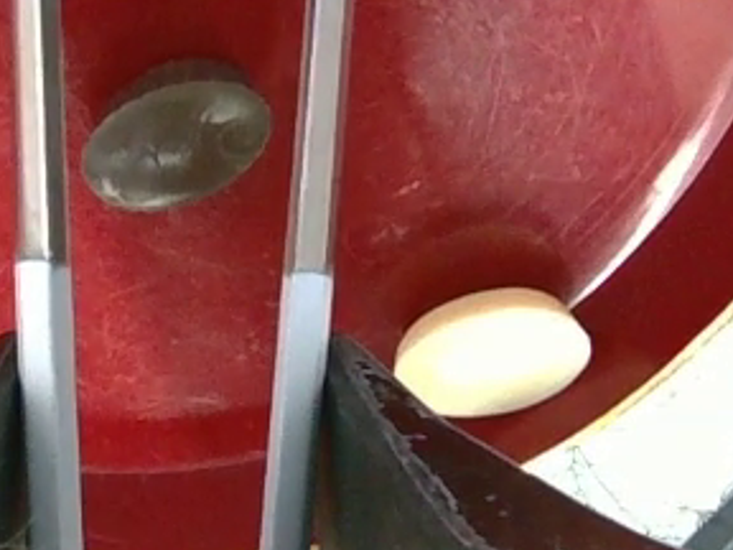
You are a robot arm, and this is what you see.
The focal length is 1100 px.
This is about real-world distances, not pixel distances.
[request] What distance separates point (530, 39) from point (189, 184)?
[reply] about 2.8 inches
[request] What is the depth value of point (8, 342)?
[reply] about 5.1 inches
[request] Would you say point (240, 169) sits under 13 inches away from the camera? Write 1 for yes and 0 for no.
[reply] 1
[request] How far does point (530, 39) lie from the point of view of this shot?
[reply] about 8.5 inches
[request] Now find how far point (8, 342) is from point (548, 314).
[reply] about 5.0 inches
[request] Depth reading at point (703, 238)?
[reply] about 9.0 inches
[request] How far from the camera would you say point (713, 64) is?
[reply] about 8.7 inches
